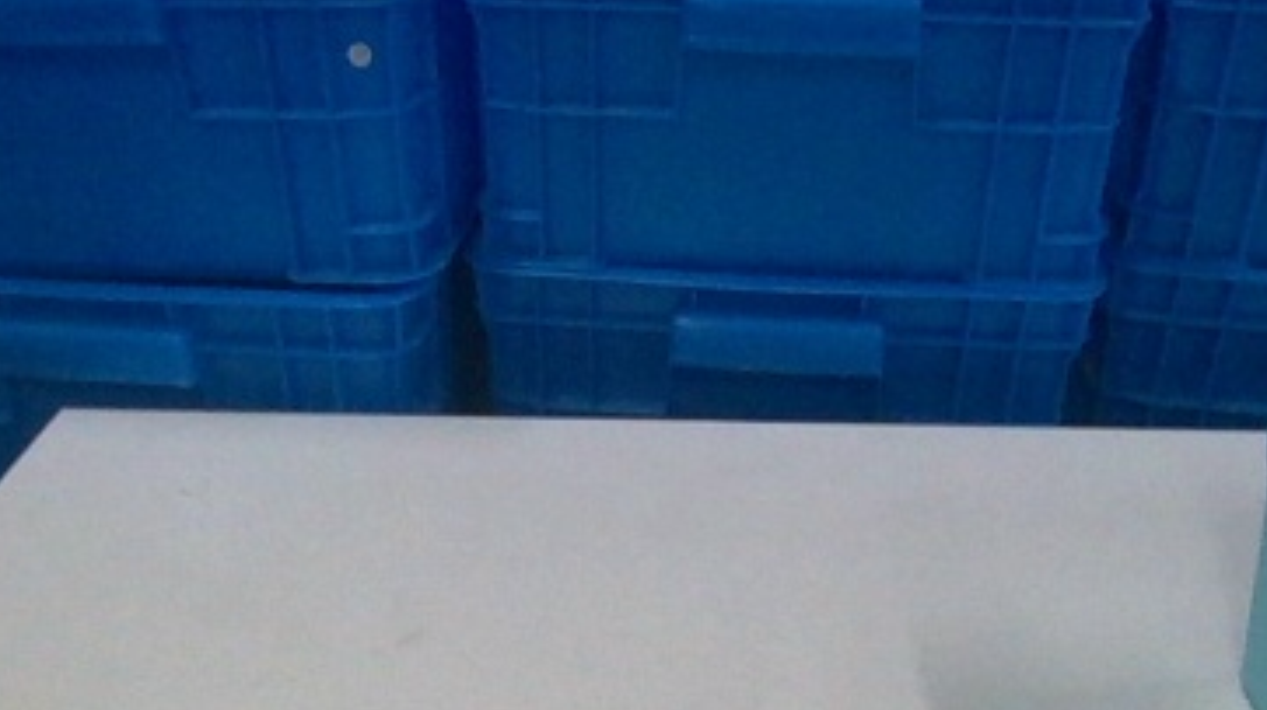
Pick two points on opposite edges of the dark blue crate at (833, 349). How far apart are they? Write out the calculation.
Actual size ≈ 29.0 cm
Edge pixels: (488, 335), (1072, 359)
Size in pixels = √((1072 − 488)² + (359 − 335)²) = 584 px
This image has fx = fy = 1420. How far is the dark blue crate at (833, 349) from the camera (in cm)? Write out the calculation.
Distance = focal length × actual size / size in pixels = 1420 × 29.0 / 584 = 70.5 cm
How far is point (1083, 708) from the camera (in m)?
0.486
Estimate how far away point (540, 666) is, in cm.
50.9
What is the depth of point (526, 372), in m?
0.723
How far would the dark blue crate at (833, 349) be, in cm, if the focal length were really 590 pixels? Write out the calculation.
Distance = focal length × actual size / size in pixels = 590 × 29.0 / 584 = 29.3 cm
